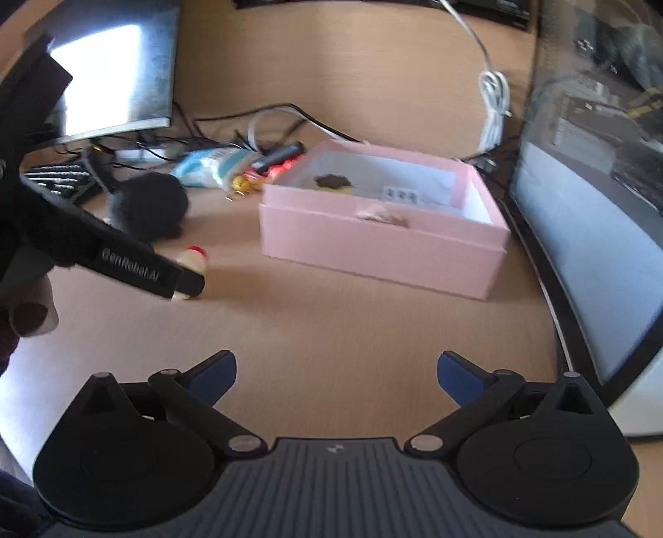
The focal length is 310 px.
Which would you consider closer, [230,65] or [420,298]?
[420,298]

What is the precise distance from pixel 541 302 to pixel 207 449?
0.305 m

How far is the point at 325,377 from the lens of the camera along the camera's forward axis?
0.189m

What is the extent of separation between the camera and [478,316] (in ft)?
0.782

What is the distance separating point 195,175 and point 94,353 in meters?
0.300

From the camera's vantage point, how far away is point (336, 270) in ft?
0.898

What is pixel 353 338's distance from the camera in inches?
8.48

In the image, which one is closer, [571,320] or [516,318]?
[571,320]

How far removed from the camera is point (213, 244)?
296mm

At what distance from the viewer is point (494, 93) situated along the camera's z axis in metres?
0.343

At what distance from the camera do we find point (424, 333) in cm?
22.2

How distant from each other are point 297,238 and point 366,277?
0.067 metres

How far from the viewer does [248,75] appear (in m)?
0.455

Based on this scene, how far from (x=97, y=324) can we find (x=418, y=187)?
0.391 metres

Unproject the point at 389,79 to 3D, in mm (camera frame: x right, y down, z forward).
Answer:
(84, -316, 406)

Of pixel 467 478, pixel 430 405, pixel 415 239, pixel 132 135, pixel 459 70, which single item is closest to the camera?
pixel 467 478

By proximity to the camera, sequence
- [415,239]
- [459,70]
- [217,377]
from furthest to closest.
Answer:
[459,70] > [415,239] > [217,377]

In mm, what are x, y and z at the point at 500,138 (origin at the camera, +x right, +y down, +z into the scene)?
(245, -213, 381)

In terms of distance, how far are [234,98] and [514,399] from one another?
0.607 m

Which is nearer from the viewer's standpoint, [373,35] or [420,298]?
[420,298]

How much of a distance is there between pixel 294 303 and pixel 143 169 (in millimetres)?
478

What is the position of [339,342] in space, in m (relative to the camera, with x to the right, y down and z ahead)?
(0.003, 0.042, 0.212)

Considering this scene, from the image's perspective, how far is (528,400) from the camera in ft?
0.244
